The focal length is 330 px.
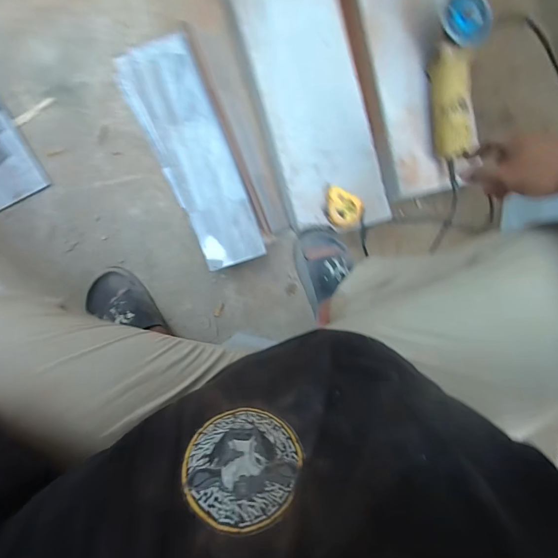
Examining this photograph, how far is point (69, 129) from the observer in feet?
2.109

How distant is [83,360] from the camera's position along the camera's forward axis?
31.1 cm

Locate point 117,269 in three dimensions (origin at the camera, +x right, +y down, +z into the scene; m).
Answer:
(-0.325, -0.019, 0.659)

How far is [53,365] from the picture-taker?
29.1cm

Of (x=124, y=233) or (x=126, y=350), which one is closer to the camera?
(x=126, y=350)

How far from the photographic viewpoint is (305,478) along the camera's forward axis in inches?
8.14

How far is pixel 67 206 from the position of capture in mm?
646

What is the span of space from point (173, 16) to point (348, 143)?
438 millimetres

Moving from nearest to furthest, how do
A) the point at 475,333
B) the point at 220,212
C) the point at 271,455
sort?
the point at 271,455, the point at 475,333, the point at 220,212

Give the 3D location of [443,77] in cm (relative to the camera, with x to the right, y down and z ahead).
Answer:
(31.3, -38.4, 64.0)

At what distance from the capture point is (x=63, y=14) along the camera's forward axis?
2.072ft

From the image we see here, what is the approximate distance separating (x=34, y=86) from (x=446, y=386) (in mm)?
878

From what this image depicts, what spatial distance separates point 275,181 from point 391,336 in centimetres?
40.4

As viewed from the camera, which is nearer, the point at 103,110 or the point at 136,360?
the point at 136,360

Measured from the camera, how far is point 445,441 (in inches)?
9.79

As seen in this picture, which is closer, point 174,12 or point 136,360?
point 136,360

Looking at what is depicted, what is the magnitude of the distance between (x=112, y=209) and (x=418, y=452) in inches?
26.37

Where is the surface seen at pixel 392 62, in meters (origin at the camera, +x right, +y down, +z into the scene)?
(0.230, -0.441, 0.680)

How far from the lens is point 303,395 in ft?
0.890

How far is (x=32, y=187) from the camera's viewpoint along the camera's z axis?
63.1 cm

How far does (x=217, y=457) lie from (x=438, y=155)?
0.700m

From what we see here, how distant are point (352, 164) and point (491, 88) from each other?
46.4 cm

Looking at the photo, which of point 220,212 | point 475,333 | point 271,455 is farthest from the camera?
point 220,212
